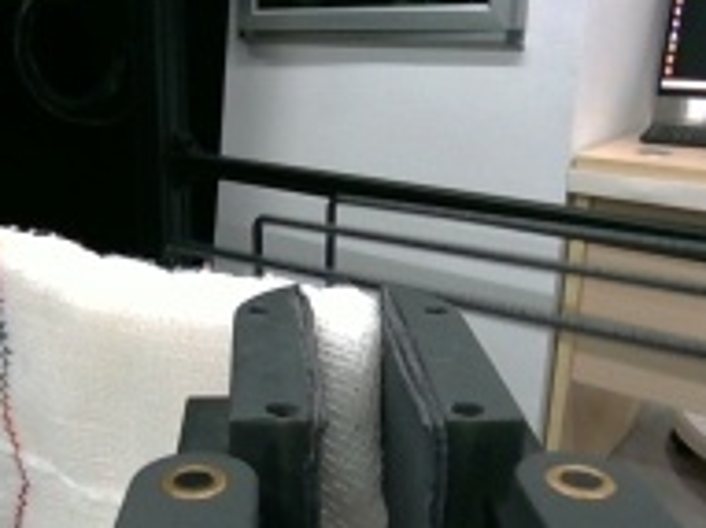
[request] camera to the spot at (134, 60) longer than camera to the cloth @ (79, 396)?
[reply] Yes
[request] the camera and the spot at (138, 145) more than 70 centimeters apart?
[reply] Yes
